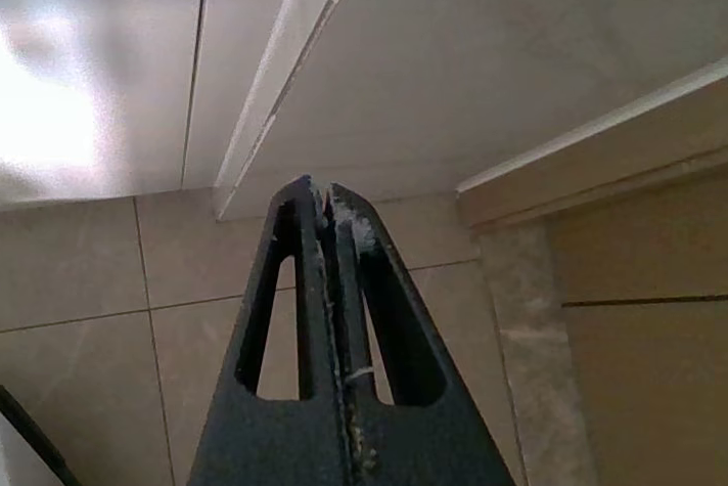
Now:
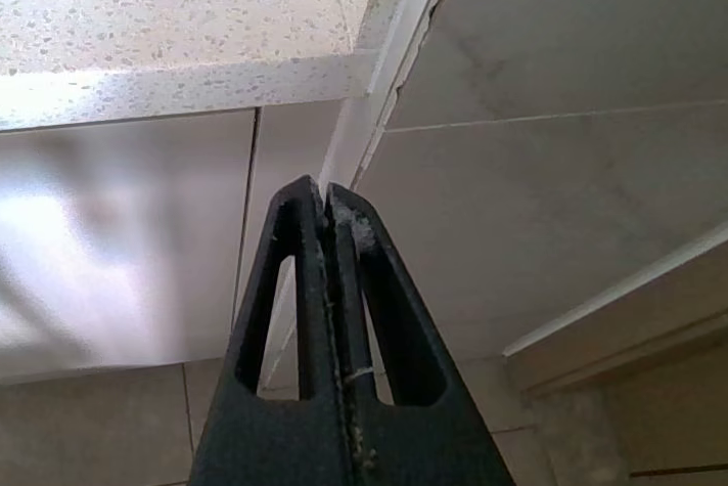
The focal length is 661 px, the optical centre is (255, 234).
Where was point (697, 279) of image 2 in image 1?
[662, 126]
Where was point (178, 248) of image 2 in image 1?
[122, 82]
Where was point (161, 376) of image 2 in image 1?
[111, 208]
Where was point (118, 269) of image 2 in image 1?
[56, 102]
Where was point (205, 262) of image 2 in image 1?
[152, 97]
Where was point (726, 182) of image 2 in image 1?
[718, 27]
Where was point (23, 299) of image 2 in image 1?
out of view
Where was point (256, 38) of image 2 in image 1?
out of view
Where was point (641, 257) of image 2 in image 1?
[610, 101]
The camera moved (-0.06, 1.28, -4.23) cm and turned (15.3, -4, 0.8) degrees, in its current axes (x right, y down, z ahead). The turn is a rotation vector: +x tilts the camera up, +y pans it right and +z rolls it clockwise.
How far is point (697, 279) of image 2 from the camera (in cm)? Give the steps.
In image 1: (662, 126)
Lens distortion: too large to triangulate
Depth by eye ≈ 73.5 cm
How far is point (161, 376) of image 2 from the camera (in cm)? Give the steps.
In image 1: (111, 208)
Lens distortion: small
Corrected for the turn = (111, 208) rotated by (-15.3, 4, -0.8) degrees = (157, 388)
Disparity in y = 388 − 376 = 12 px
Pixels from centre = 388 − 234 = 154 px
Depth = (focal length × move down − pixels from centre × move ahead) / disparity = (661 × 1.28 − 154 × (-4.23)) / 12 = (846.08 − (-651.42)) / 12 = 1497.5 / 12 = 124.8 cm
